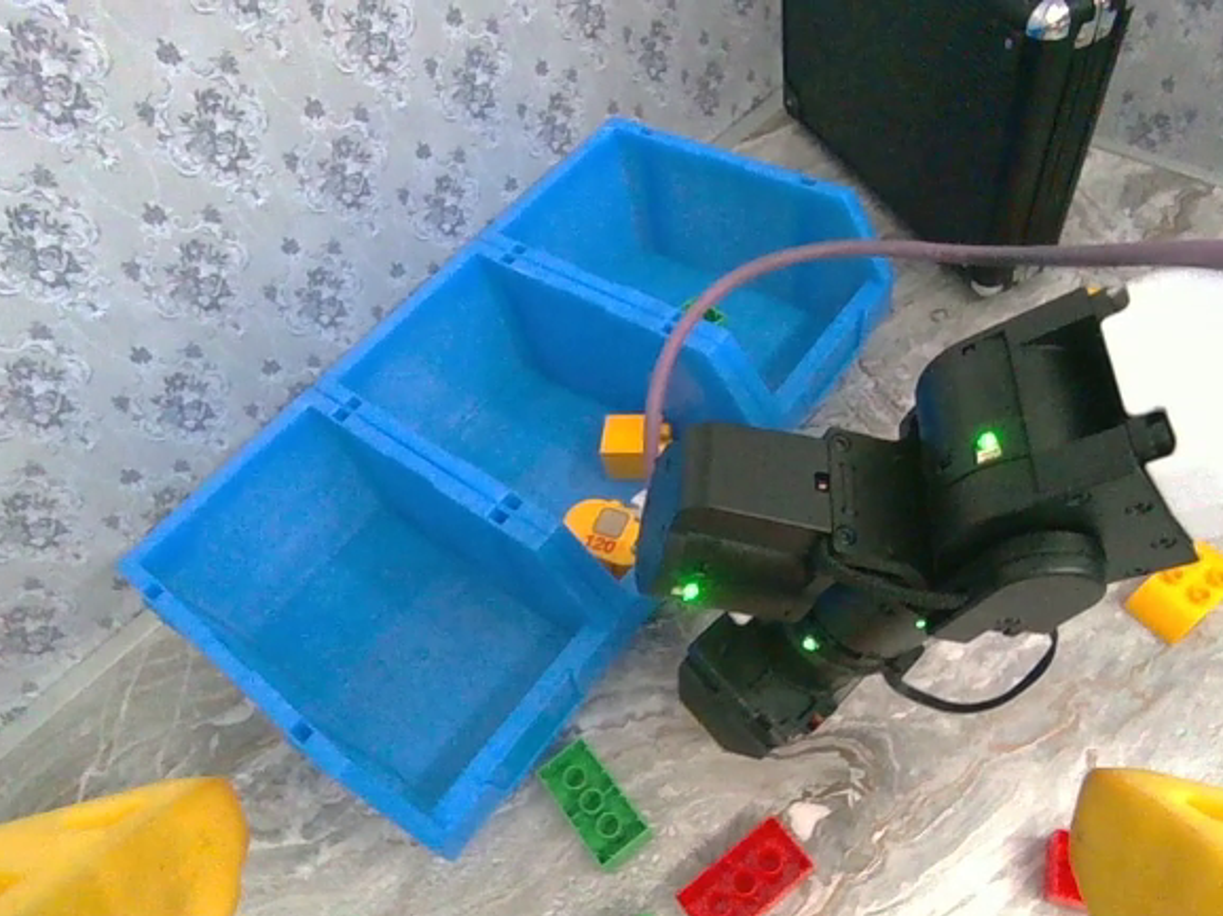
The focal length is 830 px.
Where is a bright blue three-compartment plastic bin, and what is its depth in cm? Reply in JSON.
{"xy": [379, 570], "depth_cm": 56.5}
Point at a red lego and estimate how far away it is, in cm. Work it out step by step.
Position in the image: (750, 878)
Endpoints: (722, 858), (767, 911)
Span in the image = sqrt((767 - 722)^2 + (911 - 858)^2) = 70 px
Physical span ≈ 3.2 cm
Distance = focal length * physical span / span in the image = 830 * 3.2 / 70 = 37.9 cm
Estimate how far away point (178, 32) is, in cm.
43.8
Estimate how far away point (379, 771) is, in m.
0.438
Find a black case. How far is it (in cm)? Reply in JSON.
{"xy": [957, 106], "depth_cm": 52.5}
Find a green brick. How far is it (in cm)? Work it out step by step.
Position in the image: (591, 798)
Endpoints: (572, 822), (617, 787)
Span in the image = sqrt((617 - 572)^2 + (822 - 787)^2) = 57 px
Physical span ≈ 3.0 cm
Distance = focal length * physical span / span in the image = 830 * 3.0 / 57 = 43.7 cm
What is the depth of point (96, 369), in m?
0.496
